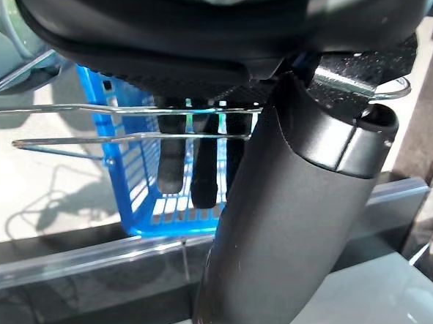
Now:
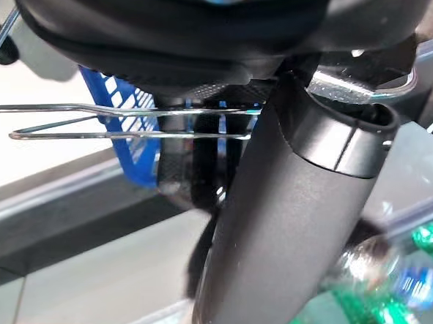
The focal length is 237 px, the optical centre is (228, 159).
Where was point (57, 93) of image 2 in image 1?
[18, 161]
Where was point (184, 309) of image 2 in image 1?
out of view
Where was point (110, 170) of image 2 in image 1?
[45, 270]
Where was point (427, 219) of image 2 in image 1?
out of view
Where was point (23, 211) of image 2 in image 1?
out of view
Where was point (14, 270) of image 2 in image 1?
out of view
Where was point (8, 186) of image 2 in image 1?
out of view
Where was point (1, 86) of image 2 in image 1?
out of view
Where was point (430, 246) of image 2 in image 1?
out of view
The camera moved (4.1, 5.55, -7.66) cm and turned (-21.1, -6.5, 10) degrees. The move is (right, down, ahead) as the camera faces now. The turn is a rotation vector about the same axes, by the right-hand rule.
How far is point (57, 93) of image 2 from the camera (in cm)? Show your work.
Same point in image 1: (18, 161)
Lens distortion: small
Corrected for the turn = (18, 161) rotated by (21.1, 6.5, -10) degrees = (51, 108)
Disparity in y = 108 − 93 = 15 px
Pixels from centre = 108 − 159 = -51 px
Depth = (focal length × move down − pixels from centre × move ahead) / disparity = (237 × 5.55 − (-51) × (-7.66)) / 15 = (1315.35 − 390.66) / 15 = 924.69 / 15 = 61.6 cm
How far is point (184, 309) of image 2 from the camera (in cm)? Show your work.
Same point in image 1: out of view, so can't triangulate
Depth by eye ≈ 45.9 cm
